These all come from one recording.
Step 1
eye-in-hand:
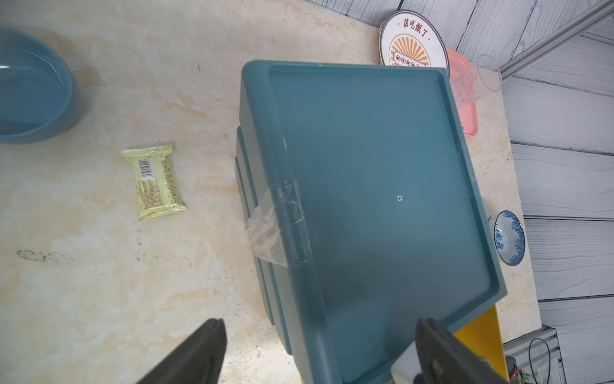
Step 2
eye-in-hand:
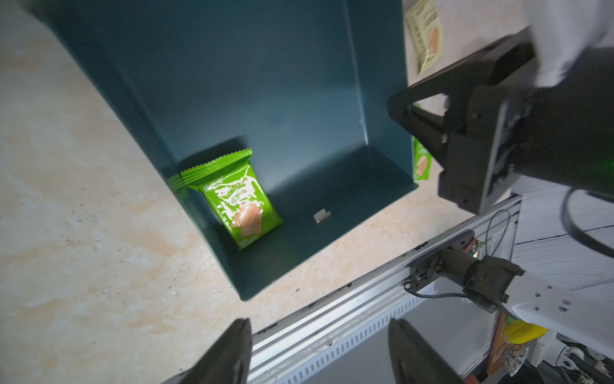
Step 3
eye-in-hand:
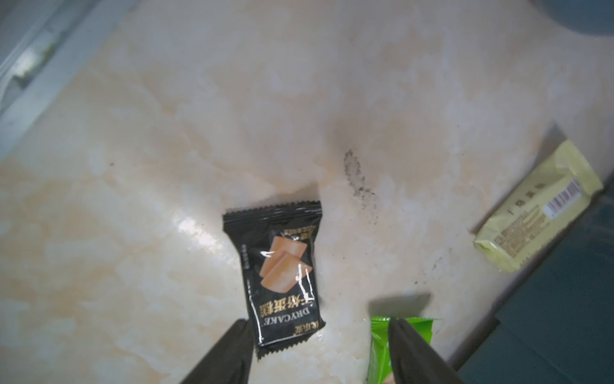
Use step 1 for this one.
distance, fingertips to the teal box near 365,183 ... 9.3 cm
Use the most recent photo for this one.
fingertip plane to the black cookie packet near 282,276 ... 3.1 cm
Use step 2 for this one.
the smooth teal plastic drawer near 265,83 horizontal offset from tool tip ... left: 4.3 cm
